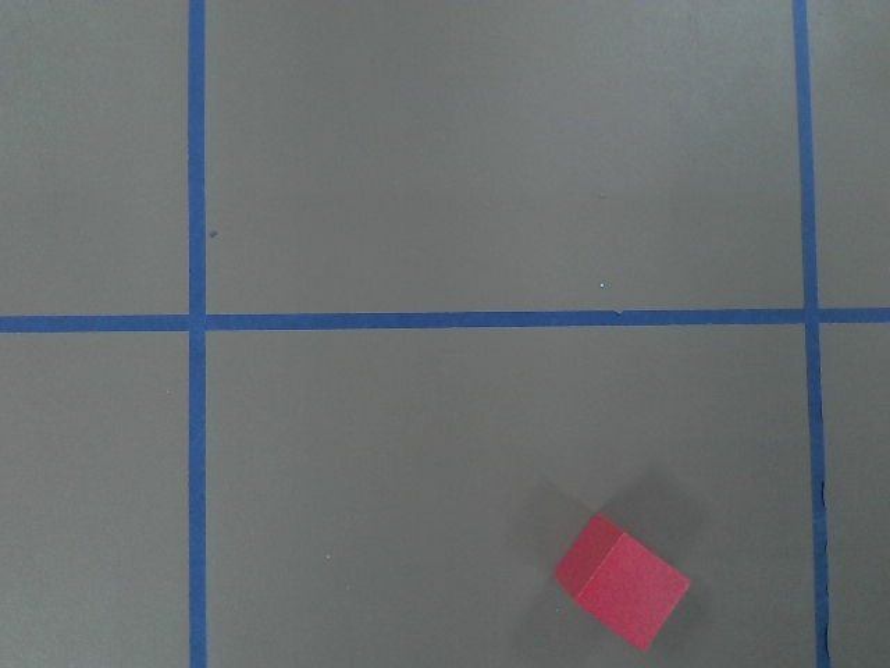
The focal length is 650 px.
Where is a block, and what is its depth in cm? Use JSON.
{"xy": [616, 578], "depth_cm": 37.0}
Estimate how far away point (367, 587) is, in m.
0.406
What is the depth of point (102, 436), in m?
0.395
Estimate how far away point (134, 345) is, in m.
0.399
